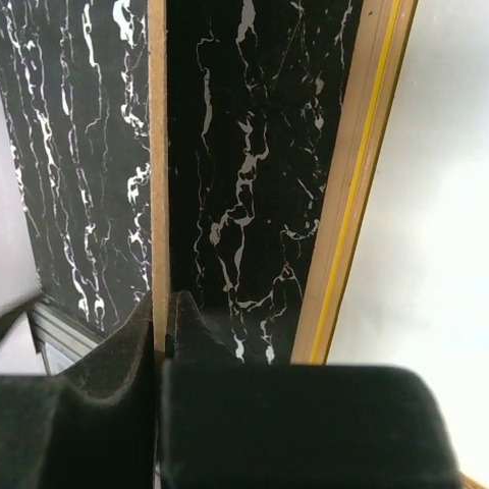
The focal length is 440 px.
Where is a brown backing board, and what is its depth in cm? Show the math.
Position in the image: (356, 182)
Edge pixels: (329, 175), (370, 185)
Size in pixels = √((370 − 329)² + (185 − 175)²) = 42 px
Real size ≈ 2.4 cm
Depth = focal length × real size ÷ size in pixels = 440 × 2.4 ÷ 42 = 25.1 cm
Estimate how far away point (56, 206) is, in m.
0.55
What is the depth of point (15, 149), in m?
0.57
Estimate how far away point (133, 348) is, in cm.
9.2
